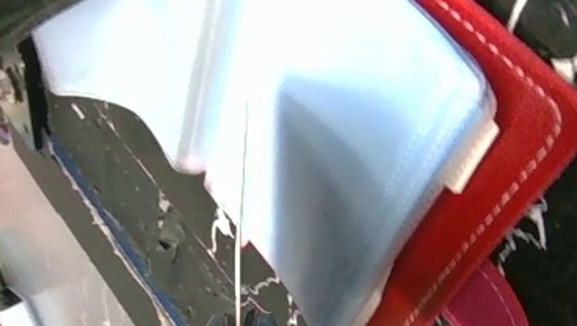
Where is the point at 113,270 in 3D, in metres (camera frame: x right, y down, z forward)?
(-0.092, 0.057, 0.352)

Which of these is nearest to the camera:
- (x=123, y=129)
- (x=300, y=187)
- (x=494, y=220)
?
(x=494, y=220)

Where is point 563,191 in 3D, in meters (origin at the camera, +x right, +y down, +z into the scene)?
(0.047, 0.005, 0.118)

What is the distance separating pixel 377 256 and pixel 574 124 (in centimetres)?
5.0

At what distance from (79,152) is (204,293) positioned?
114mm

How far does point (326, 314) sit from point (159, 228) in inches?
5.69

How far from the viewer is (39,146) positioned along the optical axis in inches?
14.73

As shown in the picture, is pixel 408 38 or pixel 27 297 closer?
pixel 408 38

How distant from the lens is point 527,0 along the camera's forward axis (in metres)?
0.113

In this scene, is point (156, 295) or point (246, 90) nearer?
point (246, 90)

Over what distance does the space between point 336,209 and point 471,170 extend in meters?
0.036

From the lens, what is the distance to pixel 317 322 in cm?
16.3

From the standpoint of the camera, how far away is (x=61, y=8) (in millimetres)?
176

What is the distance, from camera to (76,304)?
1.512 ft

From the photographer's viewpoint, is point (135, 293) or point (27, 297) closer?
point (135, 293)

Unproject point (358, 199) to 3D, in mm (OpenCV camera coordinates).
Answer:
(15, 8, 144)

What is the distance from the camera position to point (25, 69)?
1.122 feet

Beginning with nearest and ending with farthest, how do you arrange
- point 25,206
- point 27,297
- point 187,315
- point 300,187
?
point 300,187
point 187,315
point 25,206
point 27,297

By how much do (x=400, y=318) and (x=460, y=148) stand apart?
0.047 metres

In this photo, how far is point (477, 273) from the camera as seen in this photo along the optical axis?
0.133 metres

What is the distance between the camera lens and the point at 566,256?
12.1 cm

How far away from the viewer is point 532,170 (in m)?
0.116
